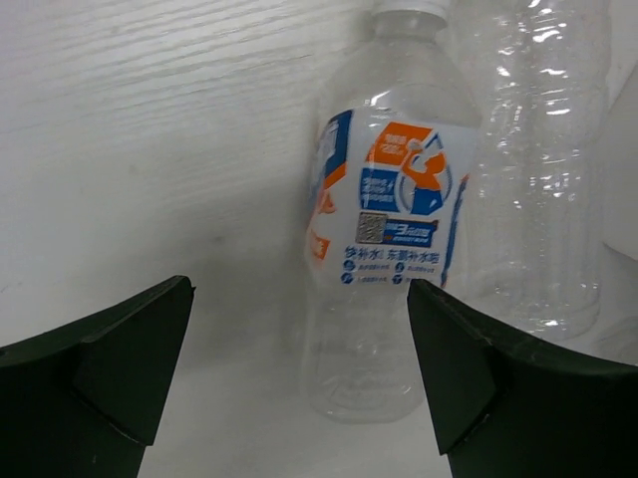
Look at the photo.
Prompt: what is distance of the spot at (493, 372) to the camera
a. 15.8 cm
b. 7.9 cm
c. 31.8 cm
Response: b

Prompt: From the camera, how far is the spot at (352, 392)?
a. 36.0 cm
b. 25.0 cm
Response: b

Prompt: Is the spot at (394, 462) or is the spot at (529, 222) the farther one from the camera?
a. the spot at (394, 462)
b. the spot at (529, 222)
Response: a

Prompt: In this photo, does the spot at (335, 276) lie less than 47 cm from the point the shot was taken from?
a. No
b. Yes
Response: b

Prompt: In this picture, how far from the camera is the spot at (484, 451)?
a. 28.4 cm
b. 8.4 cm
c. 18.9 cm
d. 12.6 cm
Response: b

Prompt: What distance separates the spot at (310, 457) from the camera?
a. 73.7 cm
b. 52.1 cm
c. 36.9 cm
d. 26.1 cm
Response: d

